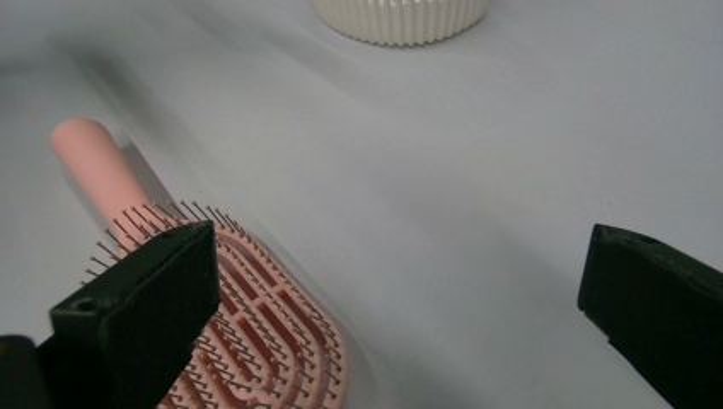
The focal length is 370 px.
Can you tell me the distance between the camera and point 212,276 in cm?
7.5

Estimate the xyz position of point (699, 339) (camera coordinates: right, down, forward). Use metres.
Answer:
(0.060, 0.024, 0.065)

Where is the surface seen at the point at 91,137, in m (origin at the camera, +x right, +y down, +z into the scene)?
(-0.150, -0.038, 0.205)

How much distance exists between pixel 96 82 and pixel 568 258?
343 millimetres

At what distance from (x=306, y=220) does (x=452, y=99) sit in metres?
0.118

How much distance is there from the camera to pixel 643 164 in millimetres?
185

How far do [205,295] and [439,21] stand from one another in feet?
0.783

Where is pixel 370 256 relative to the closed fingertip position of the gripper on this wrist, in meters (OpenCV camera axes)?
(-0.004, 0.015, 0.059)

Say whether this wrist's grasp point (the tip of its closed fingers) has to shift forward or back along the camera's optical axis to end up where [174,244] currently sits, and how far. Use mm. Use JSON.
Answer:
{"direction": "back", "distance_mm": 45}

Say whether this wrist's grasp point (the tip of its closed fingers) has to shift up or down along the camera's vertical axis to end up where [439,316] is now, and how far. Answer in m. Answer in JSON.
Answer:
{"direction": "down", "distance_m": 0.037}

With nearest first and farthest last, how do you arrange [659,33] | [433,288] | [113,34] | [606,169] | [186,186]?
[433,288] → [606,169] → [186,186] → [659,33] → [113,34]

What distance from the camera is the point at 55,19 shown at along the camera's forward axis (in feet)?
1.166

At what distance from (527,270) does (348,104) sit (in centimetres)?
14.3

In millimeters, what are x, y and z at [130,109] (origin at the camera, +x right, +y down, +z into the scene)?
(-162, -68, 260)

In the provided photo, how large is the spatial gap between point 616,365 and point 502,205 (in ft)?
0.258

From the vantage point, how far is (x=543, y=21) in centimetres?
26.4

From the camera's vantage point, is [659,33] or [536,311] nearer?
[536,311]

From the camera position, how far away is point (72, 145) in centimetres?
20.0

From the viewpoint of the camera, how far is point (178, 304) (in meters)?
0.064

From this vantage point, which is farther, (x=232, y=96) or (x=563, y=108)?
(x=232, y=96)

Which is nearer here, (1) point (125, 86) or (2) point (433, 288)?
(2) point (433, 288)

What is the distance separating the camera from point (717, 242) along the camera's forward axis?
0.158 metres

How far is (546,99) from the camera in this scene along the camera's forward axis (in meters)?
0.218

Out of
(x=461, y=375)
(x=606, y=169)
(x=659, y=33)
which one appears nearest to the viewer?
(x=461, y=375)

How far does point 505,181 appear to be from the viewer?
188 millimetres

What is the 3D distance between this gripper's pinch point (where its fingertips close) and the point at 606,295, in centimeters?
5.6

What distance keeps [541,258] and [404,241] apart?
60 millimetres
